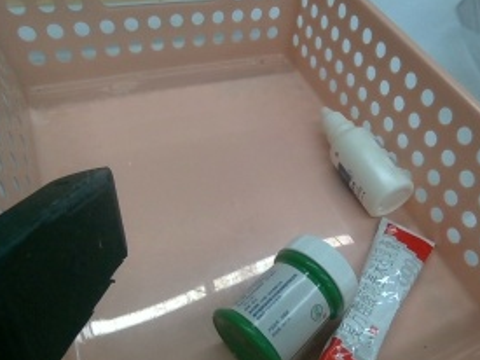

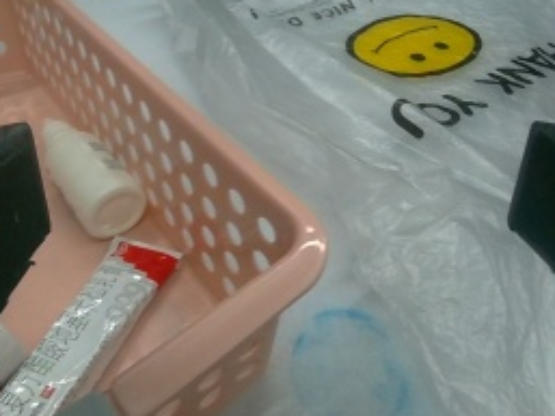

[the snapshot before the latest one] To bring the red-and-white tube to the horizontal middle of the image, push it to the left.
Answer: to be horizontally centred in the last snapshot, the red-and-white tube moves right.
